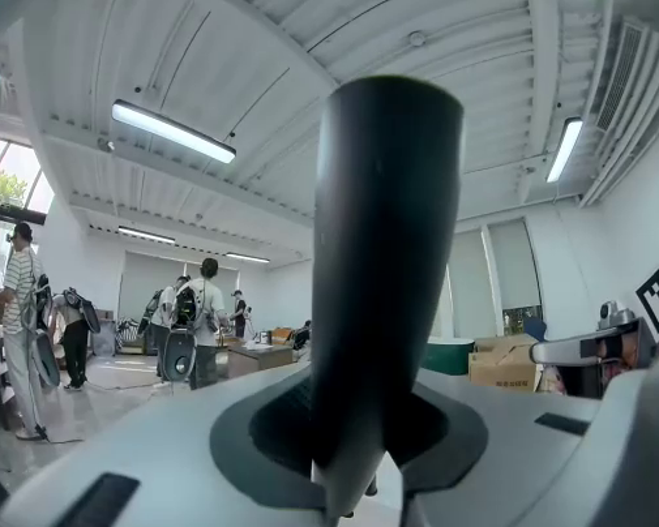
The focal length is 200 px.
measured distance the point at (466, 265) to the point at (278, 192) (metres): 3.70
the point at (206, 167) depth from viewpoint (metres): 2.26
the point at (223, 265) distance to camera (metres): 5.49
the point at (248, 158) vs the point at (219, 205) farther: point at (219, 205)
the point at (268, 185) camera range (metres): 2.77
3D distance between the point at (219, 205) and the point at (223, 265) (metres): 2.77
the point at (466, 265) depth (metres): 3.39
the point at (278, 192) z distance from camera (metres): 2.94
